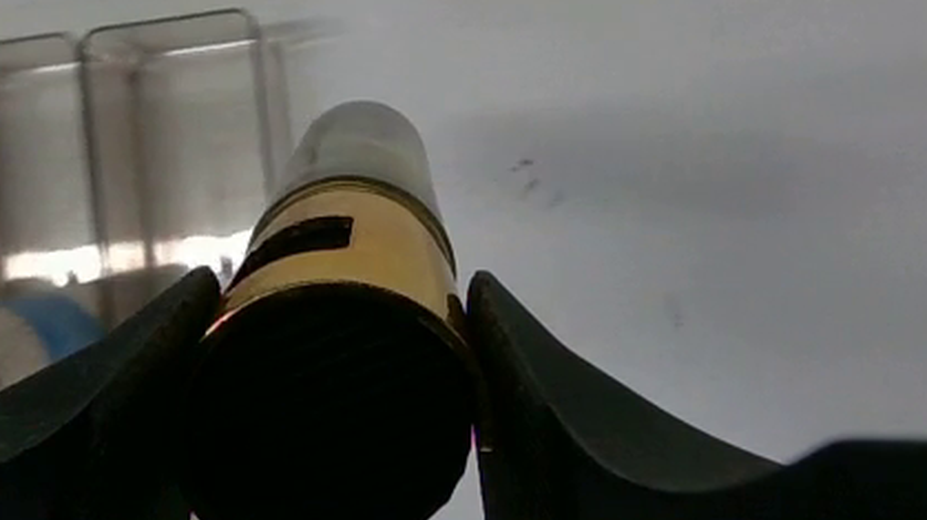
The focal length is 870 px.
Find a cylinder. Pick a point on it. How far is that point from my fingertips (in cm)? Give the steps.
Where the fingertips would meet: at (341, 287), depth ≈ 14.9 cm
Cylinder: at (335, 381), depth ≈ 11.7 cm
Forward = object depth - fingertip depth = 11.7 - 14.9 = -3.2 cm
Right of the fingertips ≈ 0.0 cm
Down from the fingertips ≈ 0.9 cm
Total distance = √(forward² + right² + down²) = √((-3.2)² + 0.0² + 0.9²) = 3.3 cm
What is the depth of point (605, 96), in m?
0.41
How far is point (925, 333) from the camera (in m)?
0.40
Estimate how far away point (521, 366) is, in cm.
9.9
